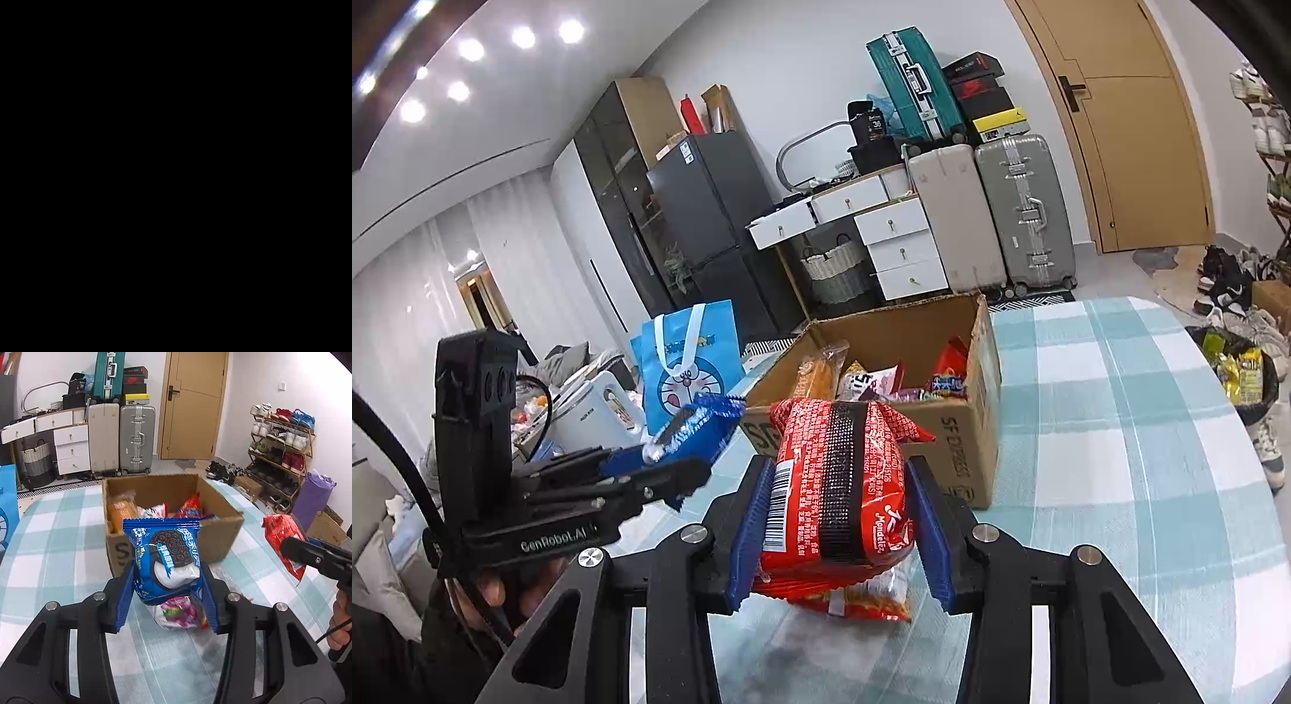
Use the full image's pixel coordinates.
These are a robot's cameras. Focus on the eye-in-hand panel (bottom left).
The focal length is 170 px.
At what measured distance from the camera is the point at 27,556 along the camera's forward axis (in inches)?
9.23

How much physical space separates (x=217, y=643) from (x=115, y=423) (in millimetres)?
1732

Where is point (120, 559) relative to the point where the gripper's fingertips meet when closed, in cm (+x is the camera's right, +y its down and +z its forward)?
(-6.5, 1.2, 7.8)

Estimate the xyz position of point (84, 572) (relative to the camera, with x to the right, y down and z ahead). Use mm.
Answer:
(-154, 77, 247)

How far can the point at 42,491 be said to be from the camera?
4.180ft

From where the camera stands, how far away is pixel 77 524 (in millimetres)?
335

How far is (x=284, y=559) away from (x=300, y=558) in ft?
0.054

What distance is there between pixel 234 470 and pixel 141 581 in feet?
6.960

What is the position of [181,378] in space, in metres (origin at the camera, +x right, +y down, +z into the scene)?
(0.108, -1.987, 1.564)

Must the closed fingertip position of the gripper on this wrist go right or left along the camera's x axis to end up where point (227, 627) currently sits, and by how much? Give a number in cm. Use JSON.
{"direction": "right", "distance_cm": 3.4}

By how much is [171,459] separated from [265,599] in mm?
2378

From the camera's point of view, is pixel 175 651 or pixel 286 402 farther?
pixel 286 402

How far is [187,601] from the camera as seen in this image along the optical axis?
192mm

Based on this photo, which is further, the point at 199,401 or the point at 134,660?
the point at 199,401

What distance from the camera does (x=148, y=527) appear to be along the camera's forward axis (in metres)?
0.124

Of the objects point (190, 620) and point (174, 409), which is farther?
point (174, 409)

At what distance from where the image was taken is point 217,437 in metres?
2.397

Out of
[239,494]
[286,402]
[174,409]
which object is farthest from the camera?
[174,409]

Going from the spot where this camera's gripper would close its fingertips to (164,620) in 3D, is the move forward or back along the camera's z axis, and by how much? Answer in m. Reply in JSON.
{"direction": "forward", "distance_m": 0.034}

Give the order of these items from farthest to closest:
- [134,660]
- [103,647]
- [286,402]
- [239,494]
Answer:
[286,402], [239,494], [134,660], [103,647]

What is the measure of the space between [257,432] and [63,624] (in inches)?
75.50

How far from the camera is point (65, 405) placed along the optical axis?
99.1cm

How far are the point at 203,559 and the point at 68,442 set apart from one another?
1.667m

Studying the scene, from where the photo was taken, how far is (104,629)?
63 mm

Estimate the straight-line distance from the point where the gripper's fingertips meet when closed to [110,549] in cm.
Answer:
9.5

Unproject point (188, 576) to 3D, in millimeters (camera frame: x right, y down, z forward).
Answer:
(8, 30, 99)

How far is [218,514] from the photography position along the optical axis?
296mm
